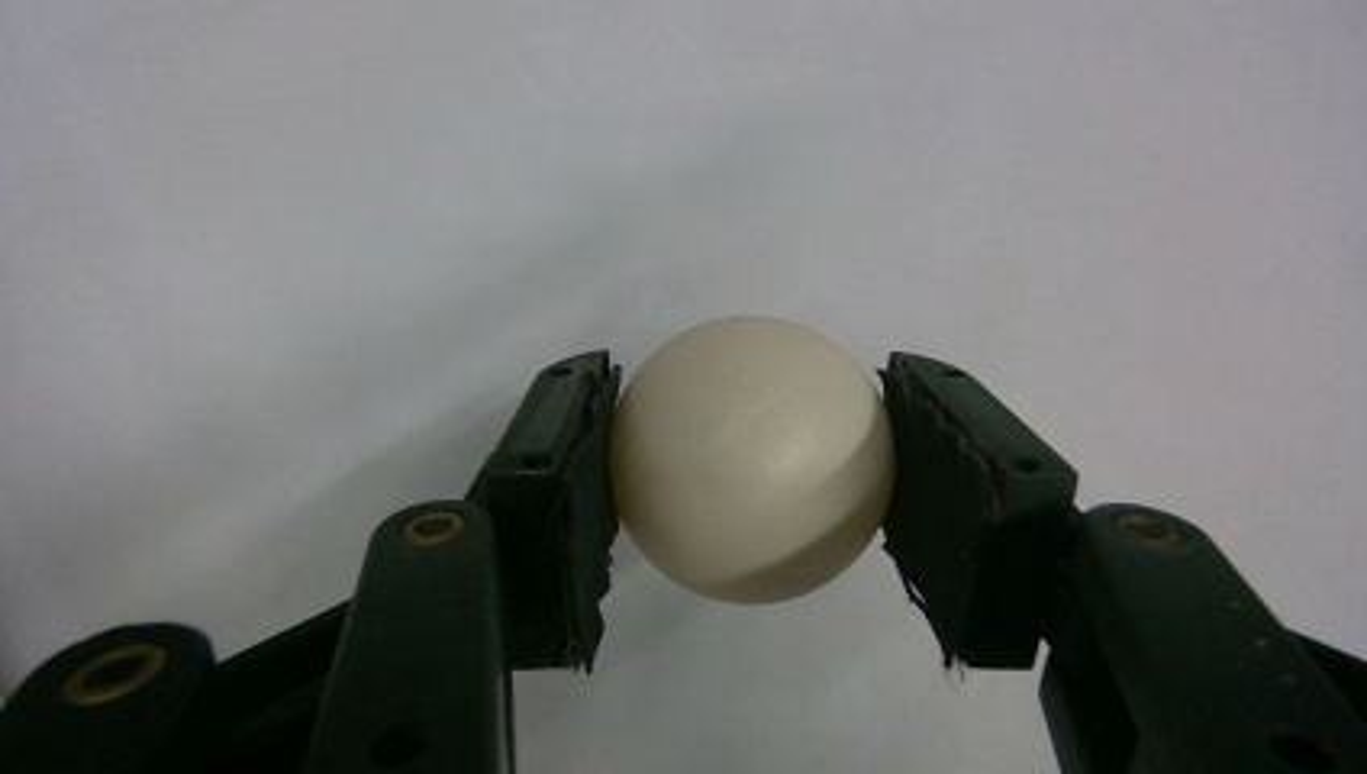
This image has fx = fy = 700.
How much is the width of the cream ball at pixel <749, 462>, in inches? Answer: 1.3
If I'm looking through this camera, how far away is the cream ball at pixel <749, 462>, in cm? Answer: 7.6
